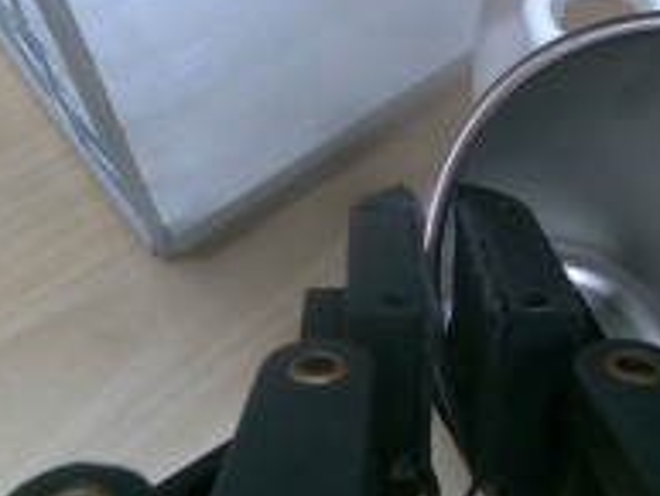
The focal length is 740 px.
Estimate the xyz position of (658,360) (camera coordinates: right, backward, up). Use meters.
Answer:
(0.032, -0.072, -0.011)

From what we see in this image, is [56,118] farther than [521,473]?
Yes

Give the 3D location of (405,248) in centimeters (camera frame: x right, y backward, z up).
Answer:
(1.0, -9.3, 0.0)

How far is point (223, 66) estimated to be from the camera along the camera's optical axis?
23.6 cm

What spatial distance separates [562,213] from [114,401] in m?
0.127

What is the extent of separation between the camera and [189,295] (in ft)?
0.716

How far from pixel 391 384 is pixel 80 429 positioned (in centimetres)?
14.4

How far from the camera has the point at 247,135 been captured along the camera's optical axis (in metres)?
0.225

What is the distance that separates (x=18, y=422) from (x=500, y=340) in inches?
6.42

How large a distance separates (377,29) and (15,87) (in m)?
0.122

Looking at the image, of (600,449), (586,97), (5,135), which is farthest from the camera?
(5,135)

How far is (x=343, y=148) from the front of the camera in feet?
0.791

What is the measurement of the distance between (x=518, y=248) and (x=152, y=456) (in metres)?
0.140

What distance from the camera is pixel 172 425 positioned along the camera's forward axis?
20.3cm

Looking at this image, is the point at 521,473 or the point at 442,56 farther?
the point at 442,56

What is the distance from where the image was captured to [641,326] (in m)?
0.177

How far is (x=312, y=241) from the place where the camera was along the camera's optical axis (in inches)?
8.92

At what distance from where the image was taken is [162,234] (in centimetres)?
20.8

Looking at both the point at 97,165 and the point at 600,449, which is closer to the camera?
the point at 600,449

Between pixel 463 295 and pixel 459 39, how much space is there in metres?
0.166

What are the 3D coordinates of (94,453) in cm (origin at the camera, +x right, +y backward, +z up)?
(-6.1, -19.9, -5.3)

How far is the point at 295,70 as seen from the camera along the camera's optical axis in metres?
0.236

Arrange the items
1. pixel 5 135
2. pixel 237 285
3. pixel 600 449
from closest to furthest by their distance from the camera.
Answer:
1. pixel 600 449
2. pixel 237 285
3. pixel 5 135
